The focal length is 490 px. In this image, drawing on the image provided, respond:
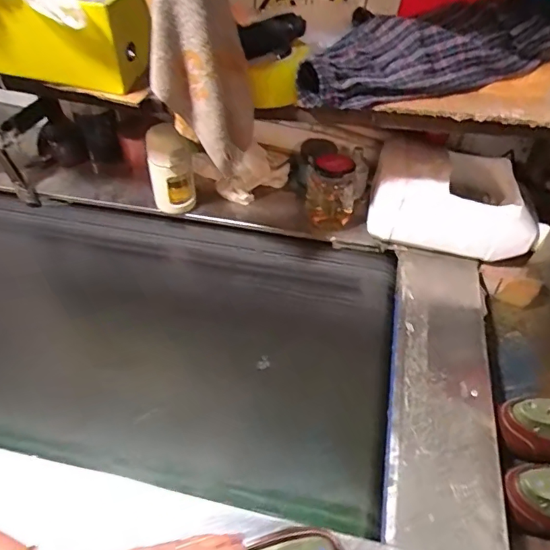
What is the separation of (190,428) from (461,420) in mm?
351

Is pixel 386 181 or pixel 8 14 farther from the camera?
pixel 386 181

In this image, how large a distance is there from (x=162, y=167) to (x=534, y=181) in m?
0.681

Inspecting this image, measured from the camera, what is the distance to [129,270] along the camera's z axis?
0.854 meters

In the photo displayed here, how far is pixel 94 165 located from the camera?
100.5cm

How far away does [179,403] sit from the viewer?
0.667 m

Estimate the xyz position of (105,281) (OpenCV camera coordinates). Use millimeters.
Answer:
(-302, 12, 865)

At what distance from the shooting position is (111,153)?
42.28 inches

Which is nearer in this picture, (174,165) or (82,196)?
(174,165)

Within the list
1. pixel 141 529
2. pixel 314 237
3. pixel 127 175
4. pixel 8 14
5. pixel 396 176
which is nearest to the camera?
pixel 141 529

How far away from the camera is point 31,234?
0.897 metres

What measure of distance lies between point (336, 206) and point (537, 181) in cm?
38.8

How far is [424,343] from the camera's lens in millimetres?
700

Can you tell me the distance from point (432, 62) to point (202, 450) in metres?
0.605

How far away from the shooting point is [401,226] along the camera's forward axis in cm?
82.7

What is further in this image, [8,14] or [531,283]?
[531,283]

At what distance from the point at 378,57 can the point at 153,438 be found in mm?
591

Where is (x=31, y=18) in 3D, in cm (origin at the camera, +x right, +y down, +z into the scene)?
(-28.6, -30.3, 57.1)

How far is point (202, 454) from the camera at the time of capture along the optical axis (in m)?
0.614

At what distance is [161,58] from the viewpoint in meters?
0.546

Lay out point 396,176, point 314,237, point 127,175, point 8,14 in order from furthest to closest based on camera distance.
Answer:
point 127,175 → point 314,237 → point 396,176 → point 8,14

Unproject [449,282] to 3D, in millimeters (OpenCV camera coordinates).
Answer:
(295, 13, 820)

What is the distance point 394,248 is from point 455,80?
28.6 centimetres
